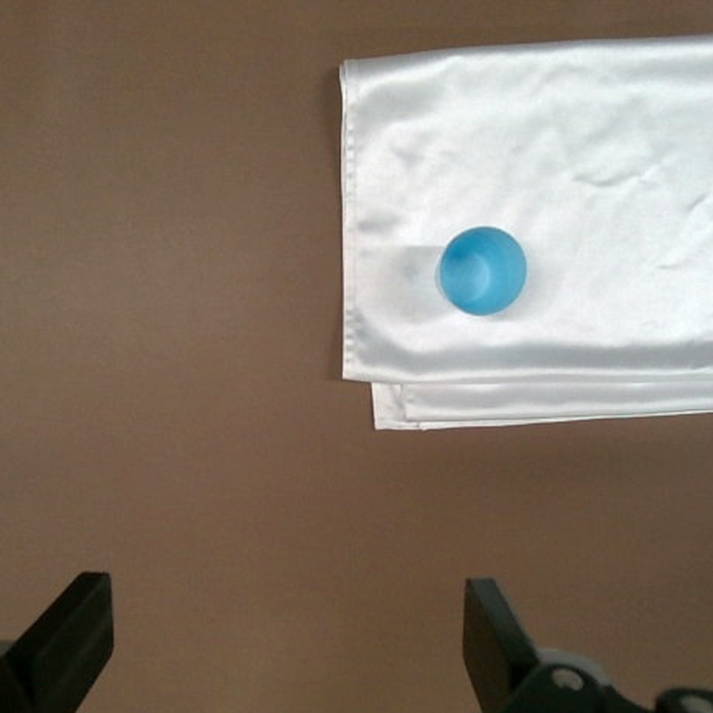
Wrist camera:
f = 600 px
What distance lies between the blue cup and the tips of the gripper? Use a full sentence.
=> Distance from the claw tips to the blue cup is estimated at 43.6 cm.
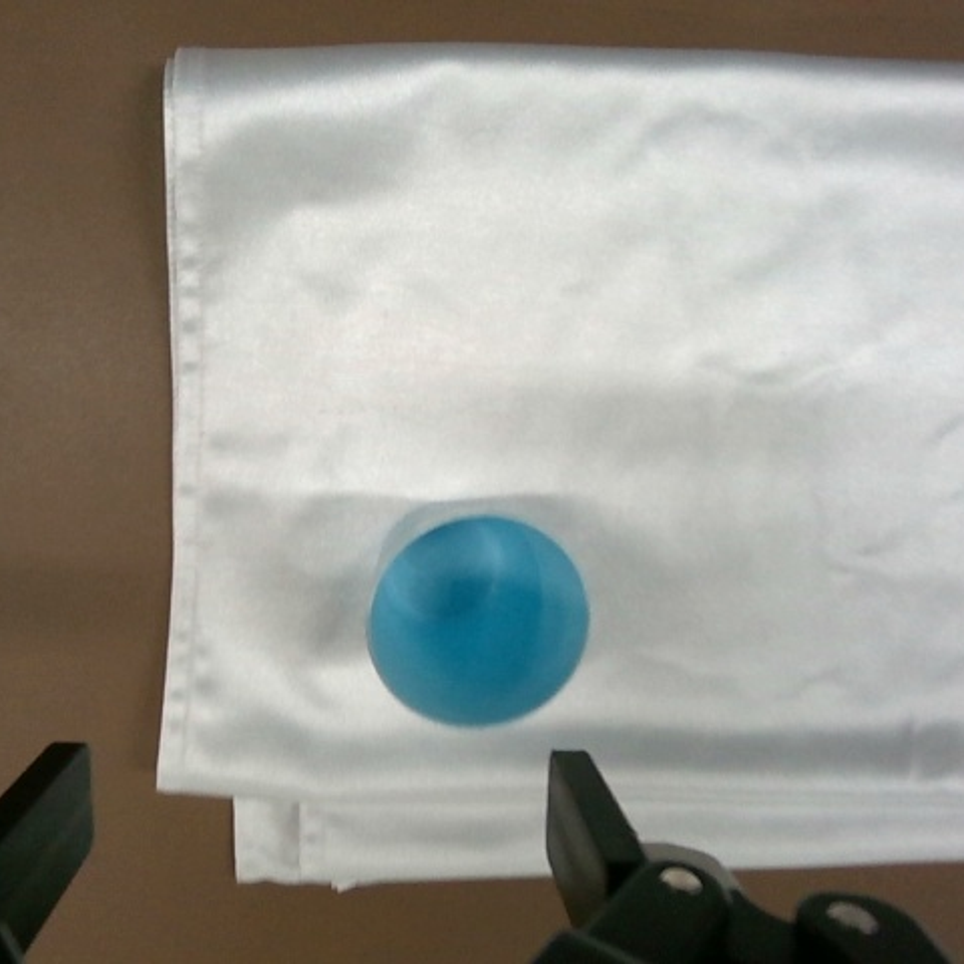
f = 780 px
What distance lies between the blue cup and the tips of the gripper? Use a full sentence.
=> Distance from the claw tips to the blue cup is estimated at 16.9 cm.
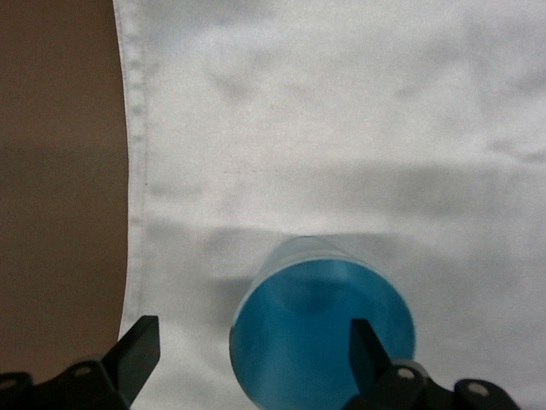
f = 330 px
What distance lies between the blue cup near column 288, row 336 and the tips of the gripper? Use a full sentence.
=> Distance from the claw tips to the blue cup is estimated at 3.4 cm.
